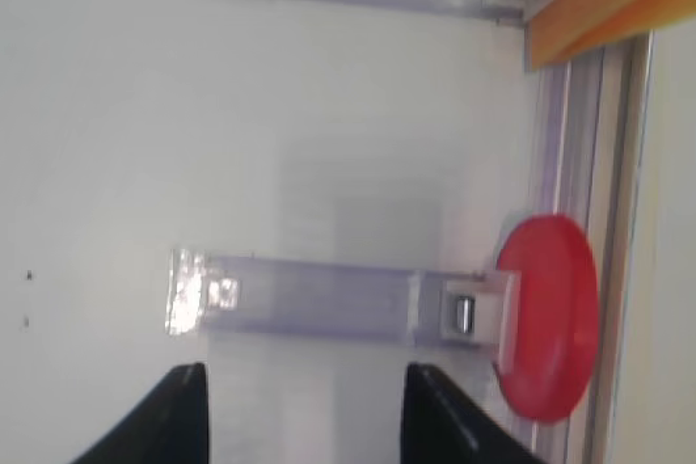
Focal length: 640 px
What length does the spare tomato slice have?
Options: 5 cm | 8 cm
8 cm

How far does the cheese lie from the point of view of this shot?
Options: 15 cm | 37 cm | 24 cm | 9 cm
24 cm

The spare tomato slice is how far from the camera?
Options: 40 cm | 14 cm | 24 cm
24 cm

